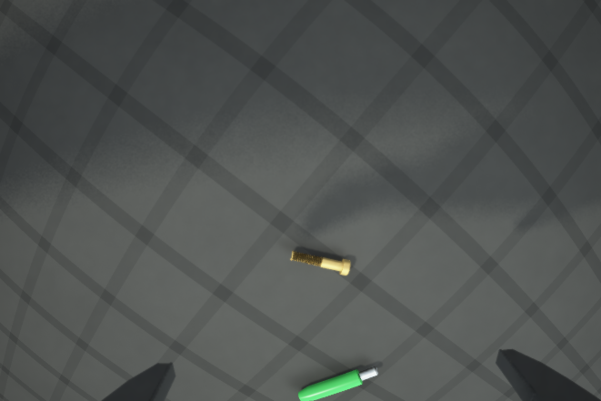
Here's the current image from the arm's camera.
Q1. how far left right up down to get on the spot at (238, 146)
A. 4 cm to the right, 6 cm up
B. 4 cm to the left, 6 cm up
C. 4 cm to the right, 6 cm down
D. 4 cm to the left, 6 cm down
A1. B.

Q2. how far left right up down to get on the spot at (309, 378)
A. 1 cm to the left, 7 cm down
B. 1 cm to the left, 7 cm up
A2. A.

Q3. how far left right up down to get on the spot at (38, 381)
A. 22 cm to the left, 11 cm up
B. 22 cm to the right, 11 cm up
C. 22 cm to the right, 11 cm down
D. 22 cm to the left, 11 cm down
A3. D.

Q4. Estimate the camera's range to the plug.
A. 77 cm
B. 20 cm
C. 49 cm
D. 31 cm
A4. B.

Q5. Compute the displacement from the fingertips to the bolt in the end-effector frame. [cm]
A5. 0 cm to the left, 1 cm up, 7 cm forward

Q6. wrist cam: the plug above or below the jaws' center line, how far
A. 7 cm up
B. 7 cm down
A6. B.

